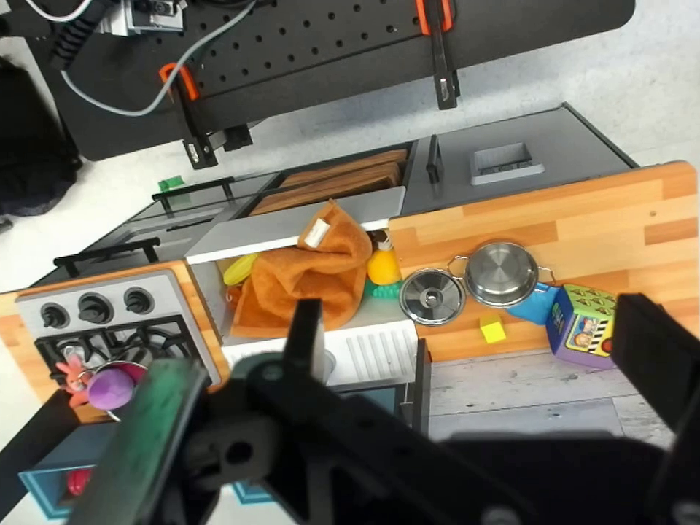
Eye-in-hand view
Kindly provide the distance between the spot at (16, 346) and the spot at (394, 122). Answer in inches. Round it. About 35 inches.
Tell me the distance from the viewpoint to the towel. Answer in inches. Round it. About 33 inches.
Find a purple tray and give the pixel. Not found.
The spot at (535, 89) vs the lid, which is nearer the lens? The lid.
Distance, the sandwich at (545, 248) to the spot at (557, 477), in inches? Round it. No sandwich in view.
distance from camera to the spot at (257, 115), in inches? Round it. About 23 inches.
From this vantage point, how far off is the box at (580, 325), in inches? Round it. About 26 inches.
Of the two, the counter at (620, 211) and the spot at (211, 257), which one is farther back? The spot at (211, 257).
